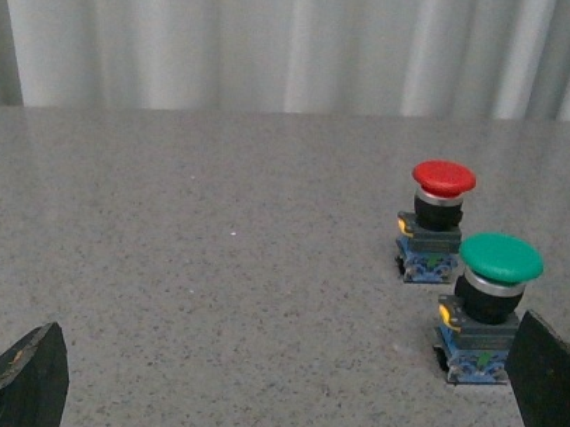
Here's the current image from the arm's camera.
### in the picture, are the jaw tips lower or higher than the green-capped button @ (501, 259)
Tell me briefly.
The jaw tips are lower in the picture.

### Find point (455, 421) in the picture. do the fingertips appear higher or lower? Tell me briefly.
The fingertips are higher in the picture.

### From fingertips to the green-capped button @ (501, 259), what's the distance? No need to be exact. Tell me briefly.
It's 20 centimeters.

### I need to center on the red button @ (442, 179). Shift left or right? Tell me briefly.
The answer is right.

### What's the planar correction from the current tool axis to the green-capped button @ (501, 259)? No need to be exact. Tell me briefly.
You'd move 12 centimeters right and 8 centimeters down.

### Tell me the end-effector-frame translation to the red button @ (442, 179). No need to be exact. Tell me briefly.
Move 12 centimeters right, 8 centimeters down and 23 centimeters forward.

